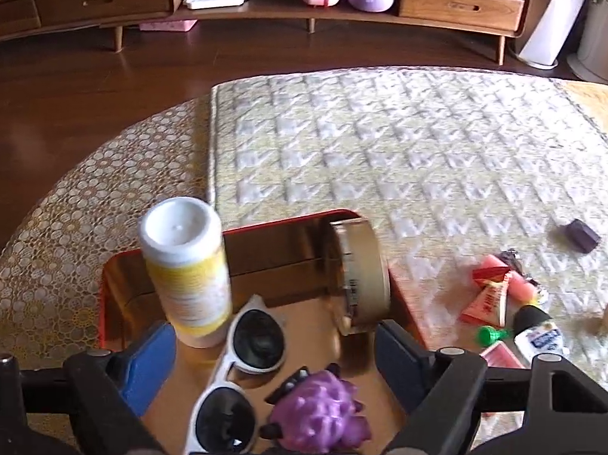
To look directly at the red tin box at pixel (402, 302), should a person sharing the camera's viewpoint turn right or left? Right
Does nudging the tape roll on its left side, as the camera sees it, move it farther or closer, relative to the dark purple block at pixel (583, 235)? Closer
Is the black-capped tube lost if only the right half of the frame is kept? No
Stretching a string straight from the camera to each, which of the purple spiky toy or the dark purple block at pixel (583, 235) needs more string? The dark purple block
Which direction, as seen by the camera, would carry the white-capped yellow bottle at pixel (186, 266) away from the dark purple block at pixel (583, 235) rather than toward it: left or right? Left
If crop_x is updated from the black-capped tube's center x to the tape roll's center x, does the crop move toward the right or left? Left
